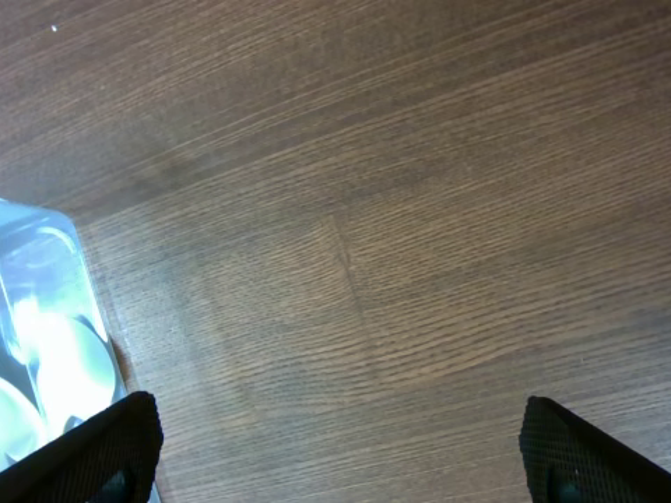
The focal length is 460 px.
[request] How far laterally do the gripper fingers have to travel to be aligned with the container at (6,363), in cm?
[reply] Approximately 21.1 cm left.
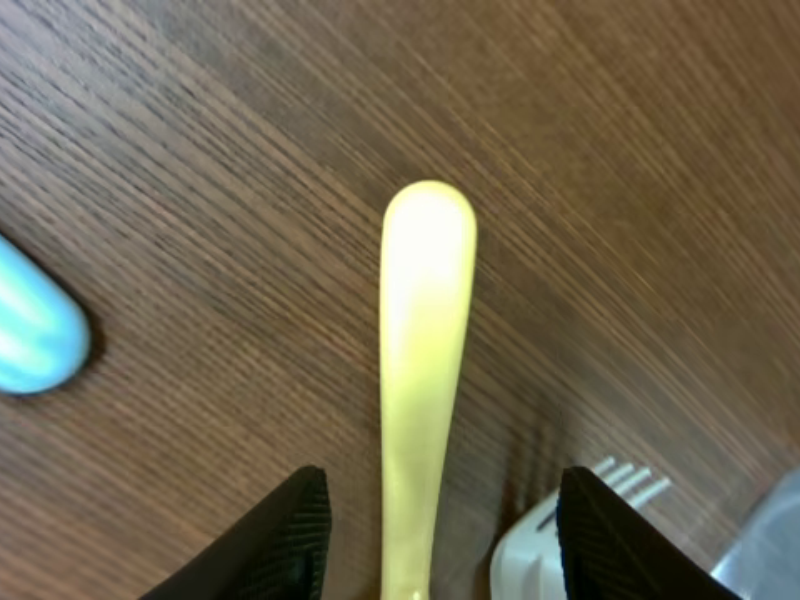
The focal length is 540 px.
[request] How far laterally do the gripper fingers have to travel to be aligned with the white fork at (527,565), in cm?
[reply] Approximately 2.2 cm right.
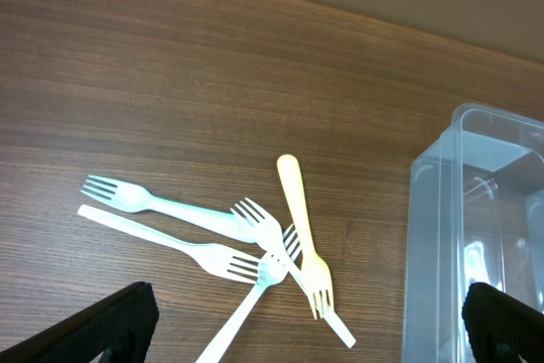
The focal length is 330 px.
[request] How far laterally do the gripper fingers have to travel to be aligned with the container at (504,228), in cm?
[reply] Approximately 21.8 cm right.
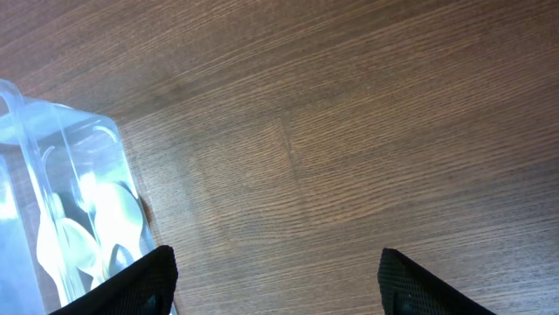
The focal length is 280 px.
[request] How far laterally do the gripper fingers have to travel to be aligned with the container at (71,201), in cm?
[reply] Approximately 21.2 cm left.
